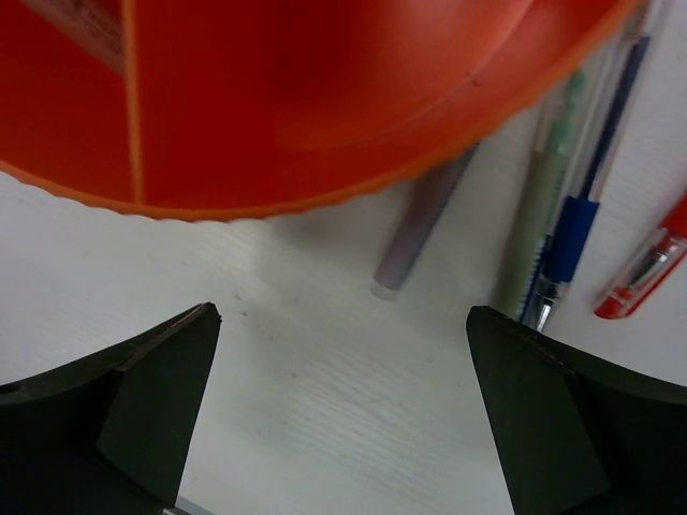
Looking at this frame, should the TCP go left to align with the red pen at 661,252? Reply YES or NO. NO
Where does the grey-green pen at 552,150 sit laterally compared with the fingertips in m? Right: 0.07 m
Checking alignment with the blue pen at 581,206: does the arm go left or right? Right
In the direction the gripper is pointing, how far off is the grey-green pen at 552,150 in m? 0.04 m
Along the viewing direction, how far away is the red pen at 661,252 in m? 0.14 m
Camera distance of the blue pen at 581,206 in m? 0.14 m
